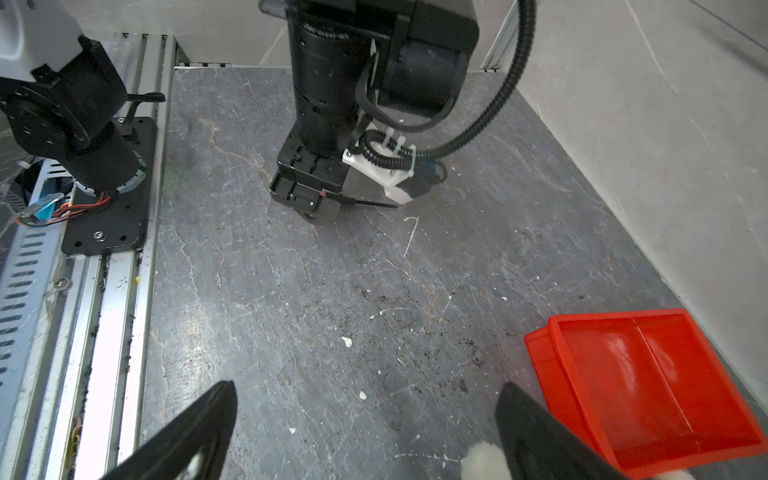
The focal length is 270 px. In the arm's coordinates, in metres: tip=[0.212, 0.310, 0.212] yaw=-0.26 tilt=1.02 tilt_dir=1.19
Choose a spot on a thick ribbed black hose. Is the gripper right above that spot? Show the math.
Thick ribbed black hose: at (401, 164)
Going straight down, the gripper lands at: (328, 404)
Error right in the picture: about 0.037 m
Error up in the picture: about 0.159 m
Picture right, in the arm's axes = (cos(yaw), sin(yaw)) = (cos(-0.26), sin(-0.26)) = (0.966, -0.257)
Picture up, in the arm's axes = (-sin(yaw), cos(yaw)) = (0.257, 0.966)
Move = error right * picture right + error up * picture up = 0.037 * (0.966, -0.257) + 0.159 * (0.257, 0.966) = (0.077, 0.144) m
Target = tip + move = (0.212, 0.310) + (0.077, 0.144) = (0.289, 0.454) m
Distance to move = sqrt(0.077^2 + 0.144^2) = 0.163 m
Lined up (within 0.02 m)? 0.163 >= 0.02, so no
